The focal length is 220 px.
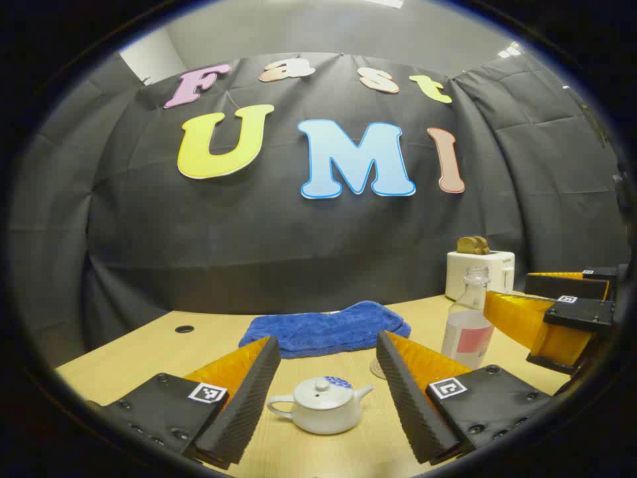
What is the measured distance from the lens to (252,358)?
102mm

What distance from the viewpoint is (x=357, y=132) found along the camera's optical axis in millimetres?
644

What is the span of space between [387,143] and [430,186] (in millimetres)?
222

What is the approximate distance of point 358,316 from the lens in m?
0.478

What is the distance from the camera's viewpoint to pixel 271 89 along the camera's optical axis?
0.646 metres

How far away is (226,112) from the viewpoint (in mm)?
623

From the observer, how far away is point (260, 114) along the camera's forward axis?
625 millimetres

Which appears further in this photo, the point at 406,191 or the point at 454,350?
the point at 406,191

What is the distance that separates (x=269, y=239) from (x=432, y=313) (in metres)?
0.520

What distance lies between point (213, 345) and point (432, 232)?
73.1 centimetres

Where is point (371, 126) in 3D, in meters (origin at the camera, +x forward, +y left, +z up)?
(0.642, -0.187, 0.456)

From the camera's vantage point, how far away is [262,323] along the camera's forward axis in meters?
0.478

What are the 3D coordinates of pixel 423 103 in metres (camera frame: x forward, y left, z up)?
(0.656, -0.448, 0.673)

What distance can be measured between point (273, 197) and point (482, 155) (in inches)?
28.70

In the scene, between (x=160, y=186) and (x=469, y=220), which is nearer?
(x=160, y=186)

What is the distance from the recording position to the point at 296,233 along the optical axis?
2.025ft

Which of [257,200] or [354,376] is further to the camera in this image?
[257,200]
